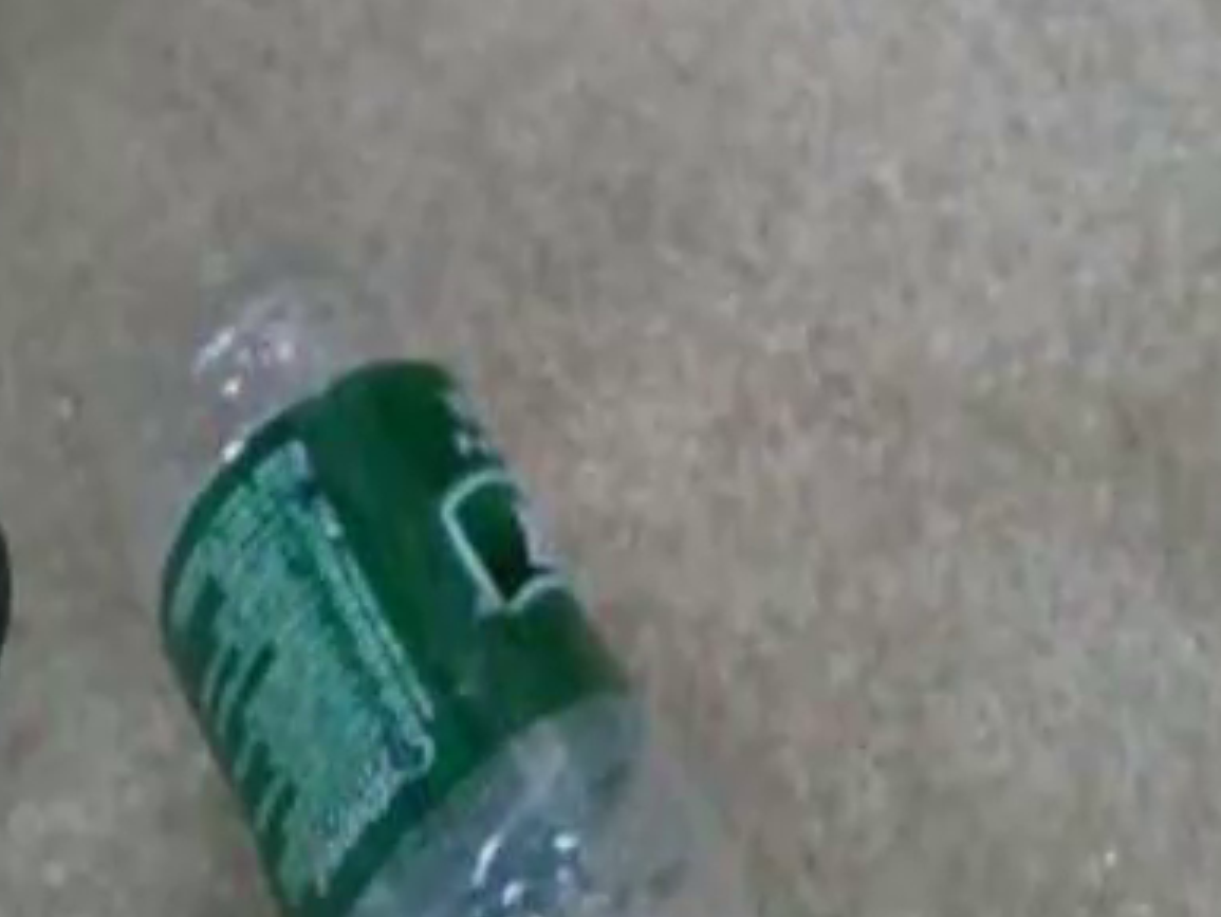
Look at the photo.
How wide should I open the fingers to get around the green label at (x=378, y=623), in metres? about 0.054 metres
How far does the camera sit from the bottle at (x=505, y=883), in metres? about 0.212 metres
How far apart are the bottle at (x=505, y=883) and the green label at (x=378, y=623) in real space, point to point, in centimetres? about 3.3 centimetres
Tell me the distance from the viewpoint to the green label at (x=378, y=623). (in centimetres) about 22.2 centimetres
